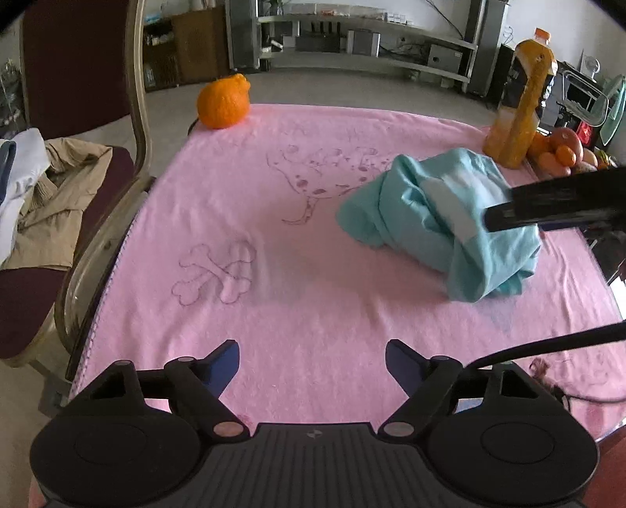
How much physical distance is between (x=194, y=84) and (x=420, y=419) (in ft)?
8.229

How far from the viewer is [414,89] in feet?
5.908

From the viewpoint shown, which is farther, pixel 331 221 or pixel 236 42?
pixel 236 42

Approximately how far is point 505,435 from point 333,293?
223 mm

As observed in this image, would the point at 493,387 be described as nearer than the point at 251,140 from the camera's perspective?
Yes

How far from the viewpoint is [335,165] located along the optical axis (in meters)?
0.395

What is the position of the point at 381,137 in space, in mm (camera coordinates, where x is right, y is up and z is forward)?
(113, 241, 458)

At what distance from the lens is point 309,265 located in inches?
11.37

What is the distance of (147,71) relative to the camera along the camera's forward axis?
1.620m

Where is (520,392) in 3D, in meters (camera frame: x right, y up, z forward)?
(0.068, -0.038, 0.073)

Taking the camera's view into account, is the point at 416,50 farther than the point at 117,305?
Yes

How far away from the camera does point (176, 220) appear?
0.323 meters

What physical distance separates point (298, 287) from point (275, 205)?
0.119 meters

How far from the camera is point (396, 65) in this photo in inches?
67.62

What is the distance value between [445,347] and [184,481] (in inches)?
9.64

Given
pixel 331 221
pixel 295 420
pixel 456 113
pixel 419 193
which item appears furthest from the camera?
pixel 456 113

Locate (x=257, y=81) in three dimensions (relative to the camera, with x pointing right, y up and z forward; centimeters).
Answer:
(-42.7, 141.5, 174.6)

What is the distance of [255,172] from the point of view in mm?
381

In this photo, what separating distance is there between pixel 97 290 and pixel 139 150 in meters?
0.269

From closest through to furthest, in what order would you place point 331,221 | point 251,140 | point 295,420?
1. point 295,420
2. point 331,221
3. point 251,140

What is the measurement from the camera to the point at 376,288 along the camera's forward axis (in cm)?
27.5

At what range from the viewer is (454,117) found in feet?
5.079

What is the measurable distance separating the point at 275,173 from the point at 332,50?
208.5 centimetres
